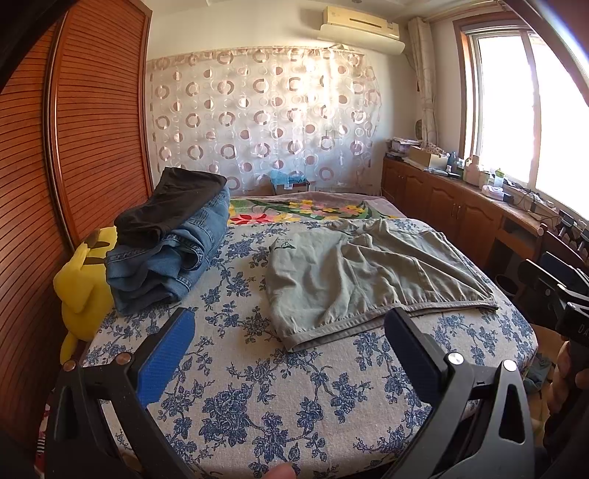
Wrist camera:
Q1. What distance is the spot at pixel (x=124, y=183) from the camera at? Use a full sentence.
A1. The spot at pixel (x=124, y=183) lies at roughly 0.86 m from the camera.

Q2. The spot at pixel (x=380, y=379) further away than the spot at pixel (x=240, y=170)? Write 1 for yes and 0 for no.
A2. 0

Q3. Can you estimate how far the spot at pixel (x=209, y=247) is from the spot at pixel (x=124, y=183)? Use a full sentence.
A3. As the crow flies, the spot at pixel (x=124, y=183) to the spot at pixel (x=209, y=247) is 0.93 m.

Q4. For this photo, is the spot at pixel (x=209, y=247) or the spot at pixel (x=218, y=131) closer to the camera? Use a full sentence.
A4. Of the spot at pixel (x=209, y=247) and the spot at pixel (x=218, y=131), the camera is closer to the spot at pixel (x=209, y=247).

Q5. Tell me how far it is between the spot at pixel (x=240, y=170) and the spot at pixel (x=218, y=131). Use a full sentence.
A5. In the real scene, the spot at pixel (x=240, y=170) and the spot at pixel (x=218, y=131) are separated by 0.44 m, point to point.

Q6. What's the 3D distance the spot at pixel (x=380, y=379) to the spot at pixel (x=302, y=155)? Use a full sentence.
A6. The spot at pixel (x=380, y=379) and the spot at pixel (x=302, y=155) sit about 2.16 m from each other.

